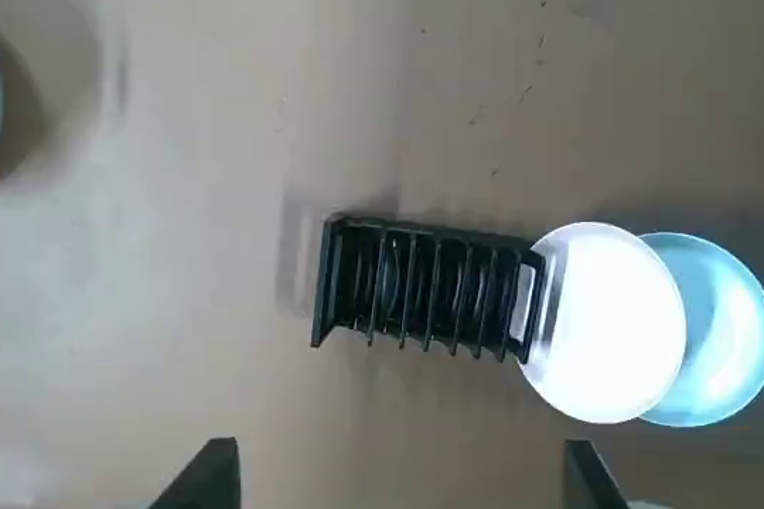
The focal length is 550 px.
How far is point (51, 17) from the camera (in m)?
0.521
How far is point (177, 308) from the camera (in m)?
0.571
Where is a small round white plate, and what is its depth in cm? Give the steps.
Location: (610, 334)
Edge pixels: (596, 421), (616, 228)
Span in the image = √((616 − 596)² + (421 − 228)²) = 194 px
Physical span ≈ 18.1 cm
Distance from the camera = focal length × physical span ÷ span in the image = 550 × 18.1 ÷ 194 = 51.3 cm
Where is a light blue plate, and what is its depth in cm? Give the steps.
Location: (730, 355)
Edge pixels: (708, 241), (708, 423)
Span in the image = 423 − 241 = 182 px
Physical span ≈ 17.1 cm
Distance from the camera = focal length × physical span ÷ span in the image = 550 × 17.1 ÷ 182 = 51.7 cm
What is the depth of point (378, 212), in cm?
56.3
